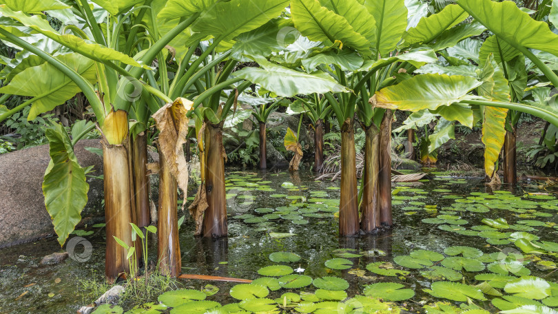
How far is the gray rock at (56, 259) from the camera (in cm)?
149.9
